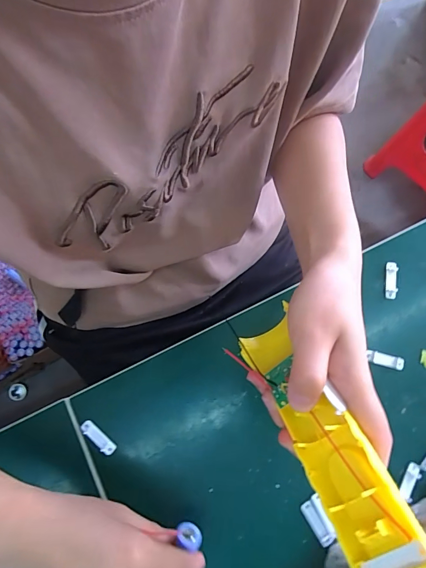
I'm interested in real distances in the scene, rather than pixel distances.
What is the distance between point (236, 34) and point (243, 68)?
2.3 cm

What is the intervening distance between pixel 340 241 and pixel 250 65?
5.35 inches

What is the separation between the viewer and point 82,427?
339 millimetres

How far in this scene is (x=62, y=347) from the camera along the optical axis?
52.0cm

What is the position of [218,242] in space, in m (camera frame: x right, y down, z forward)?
(0.006, -0.043, 0.379)

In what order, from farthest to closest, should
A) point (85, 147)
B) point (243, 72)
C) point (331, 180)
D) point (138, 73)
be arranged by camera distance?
point (331, 180) → point (243, 72) → point (85, 147) → point (138, 73)

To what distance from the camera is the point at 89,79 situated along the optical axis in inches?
7.68

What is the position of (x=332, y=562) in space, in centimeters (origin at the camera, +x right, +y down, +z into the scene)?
(9.4, 21.9, 28.8)

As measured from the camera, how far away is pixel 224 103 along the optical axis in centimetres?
26.0

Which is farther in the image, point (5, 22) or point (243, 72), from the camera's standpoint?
point (243, 72)

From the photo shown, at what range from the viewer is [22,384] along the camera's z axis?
1.051 meters

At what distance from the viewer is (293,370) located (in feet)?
0.730

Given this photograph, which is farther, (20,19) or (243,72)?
(243,72)

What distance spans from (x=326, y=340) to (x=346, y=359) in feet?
0.052

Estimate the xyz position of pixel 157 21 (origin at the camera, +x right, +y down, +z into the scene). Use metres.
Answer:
(-0.028, -0.131, 0.184)

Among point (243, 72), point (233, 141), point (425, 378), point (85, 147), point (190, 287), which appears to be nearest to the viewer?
point (85, 147)

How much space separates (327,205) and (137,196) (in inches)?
5.99

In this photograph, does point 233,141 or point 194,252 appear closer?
point 233,141

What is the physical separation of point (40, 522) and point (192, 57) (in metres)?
0.306

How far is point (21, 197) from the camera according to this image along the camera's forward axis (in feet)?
0.790

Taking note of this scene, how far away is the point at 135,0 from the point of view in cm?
16.8

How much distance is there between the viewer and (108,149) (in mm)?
230

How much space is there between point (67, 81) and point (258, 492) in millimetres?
345
